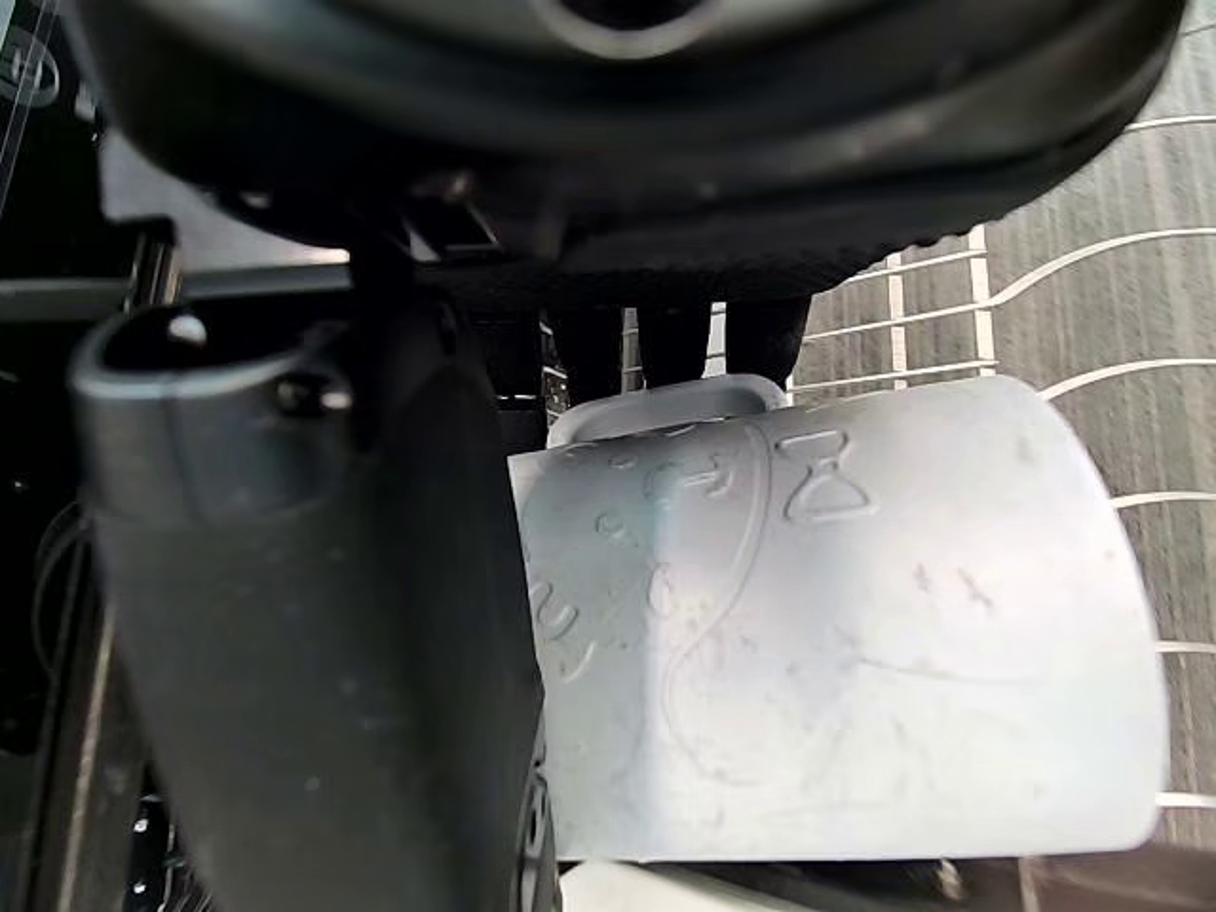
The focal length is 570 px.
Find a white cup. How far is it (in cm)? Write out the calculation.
Location: (838, 626)
Edges: (835, 399), (844, 859)
Apparent size = √((844 - 835)² + (859 - 399)²) = 460 px
Actual size ≈ 5.9 cm
Depth = focal length × actual size / apparent size = 570 × 5.9 / 460 = 7.3 cm
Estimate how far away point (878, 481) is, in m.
0.075
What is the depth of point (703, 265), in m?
0.070
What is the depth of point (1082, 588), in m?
0.063
